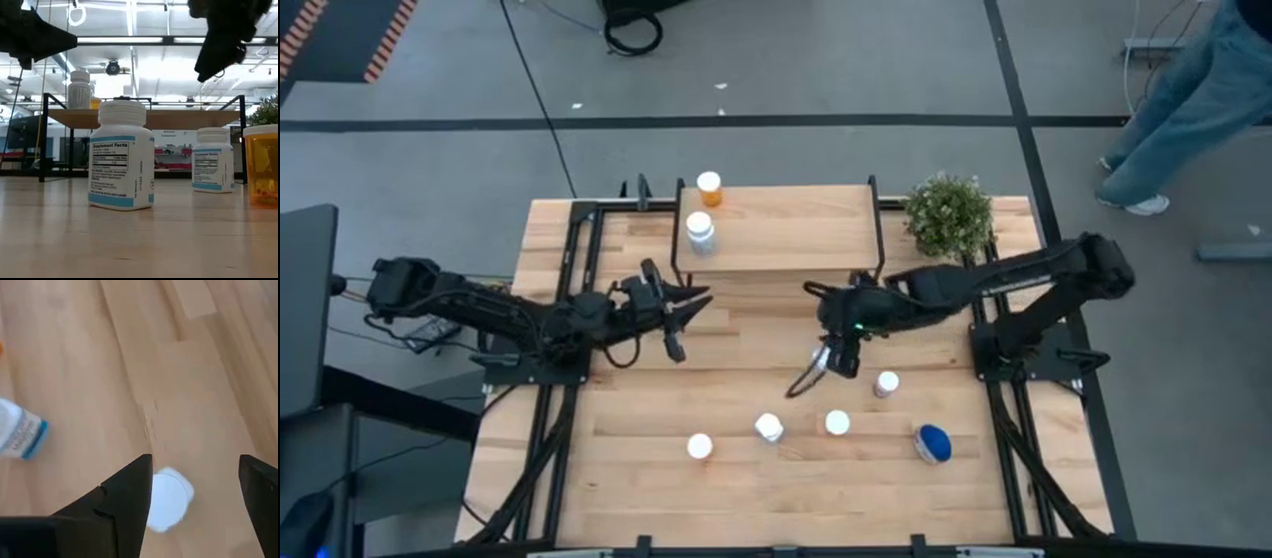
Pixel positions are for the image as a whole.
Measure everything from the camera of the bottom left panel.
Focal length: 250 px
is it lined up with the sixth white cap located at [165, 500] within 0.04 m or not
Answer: nope
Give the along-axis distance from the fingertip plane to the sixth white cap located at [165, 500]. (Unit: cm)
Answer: 5.4 cm
